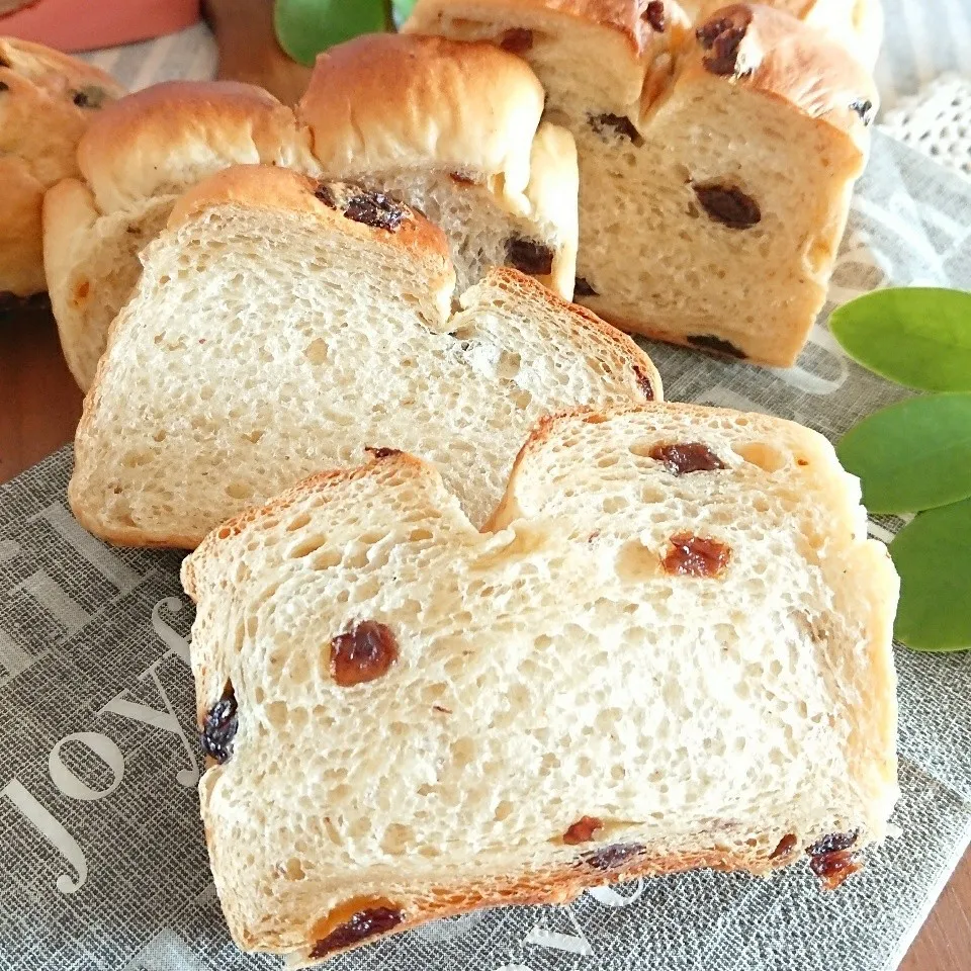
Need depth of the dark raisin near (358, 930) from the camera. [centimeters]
Approximately 26.0 centimeters
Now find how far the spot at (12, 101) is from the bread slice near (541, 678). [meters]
Approximately 0.167 meters
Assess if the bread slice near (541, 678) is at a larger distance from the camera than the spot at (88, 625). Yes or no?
No
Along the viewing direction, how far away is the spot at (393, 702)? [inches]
Approximately 10.0 inches
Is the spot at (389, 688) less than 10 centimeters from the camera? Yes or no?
No
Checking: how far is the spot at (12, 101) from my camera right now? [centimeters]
Approximately 32.0 centimeters
